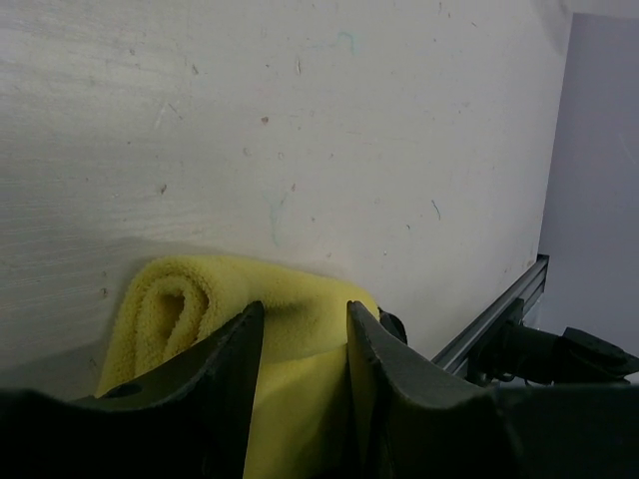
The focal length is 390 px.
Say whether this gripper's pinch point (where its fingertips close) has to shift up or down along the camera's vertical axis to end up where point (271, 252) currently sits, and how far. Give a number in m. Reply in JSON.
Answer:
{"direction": "up", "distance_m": 0.020}

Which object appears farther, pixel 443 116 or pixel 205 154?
pixel 443 116

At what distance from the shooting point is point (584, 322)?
691 mm

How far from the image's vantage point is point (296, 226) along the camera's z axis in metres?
0.17

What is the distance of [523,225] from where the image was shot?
0.54 m

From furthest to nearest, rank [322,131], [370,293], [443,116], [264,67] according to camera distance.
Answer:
[443,116], [370,293], [322,131], [264,67]

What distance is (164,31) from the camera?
0.374 feet

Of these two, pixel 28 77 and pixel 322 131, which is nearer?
pixel 28 77

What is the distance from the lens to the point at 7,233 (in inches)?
3.66

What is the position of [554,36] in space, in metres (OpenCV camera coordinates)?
(0.294, -0.266, 0.495)

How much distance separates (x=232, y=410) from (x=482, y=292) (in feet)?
1.27

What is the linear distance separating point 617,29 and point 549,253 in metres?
0.36

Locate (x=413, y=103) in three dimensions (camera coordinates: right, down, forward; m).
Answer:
(0.054, -0.085, 0.237)

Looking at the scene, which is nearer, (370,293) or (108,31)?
(108,31)

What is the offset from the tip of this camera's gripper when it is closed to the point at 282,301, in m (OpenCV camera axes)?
(-0.009, -0.002, 0.002)

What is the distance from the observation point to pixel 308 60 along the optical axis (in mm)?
162

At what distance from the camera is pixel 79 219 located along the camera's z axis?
4.12 inches

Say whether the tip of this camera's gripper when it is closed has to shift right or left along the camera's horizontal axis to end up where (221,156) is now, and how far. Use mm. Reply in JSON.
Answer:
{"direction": "left", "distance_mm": 29}

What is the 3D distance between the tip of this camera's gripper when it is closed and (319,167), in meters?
0.07

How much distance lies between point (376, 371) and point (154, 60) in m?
0.11

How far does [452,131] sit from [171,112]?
8.96 inches

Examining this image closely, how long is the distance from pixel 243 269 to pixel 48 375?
0.207 feet

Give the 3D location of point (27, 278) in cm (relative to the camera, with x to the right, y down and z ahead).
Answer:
(-7.6, 0.9, 9.8)

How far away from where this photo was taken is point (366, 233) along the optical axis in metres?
0.22

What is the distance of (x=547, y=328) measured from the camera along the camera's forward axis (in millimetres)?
732

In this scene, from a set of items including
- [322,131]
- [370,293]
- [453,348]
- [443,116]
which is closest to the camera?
[322,131]

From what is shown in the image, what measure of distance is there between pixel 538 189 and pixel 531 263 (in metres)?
0.12
